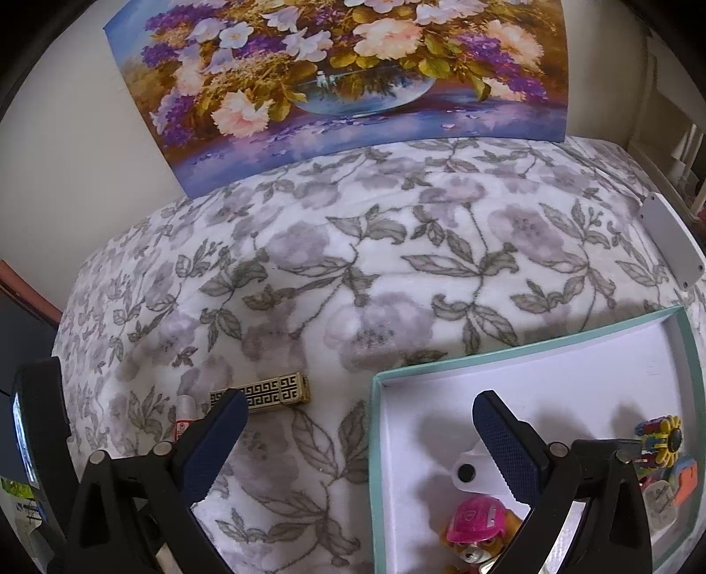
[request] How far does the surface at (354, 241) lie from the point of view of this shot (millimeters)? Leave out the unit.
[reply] 233
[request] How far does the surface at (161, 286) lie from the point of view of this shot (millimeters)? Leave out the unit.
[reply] 281
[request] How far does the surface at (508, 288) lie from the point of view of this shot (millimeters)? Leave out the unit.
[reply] 185
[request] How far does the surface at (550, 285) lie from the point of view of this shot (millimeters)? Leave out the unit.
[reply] 178
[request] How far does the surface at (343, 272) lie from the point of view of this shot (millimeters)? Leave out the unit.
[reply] 220
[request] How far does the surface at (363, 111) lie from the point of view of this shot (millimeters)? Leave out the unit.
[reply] 266
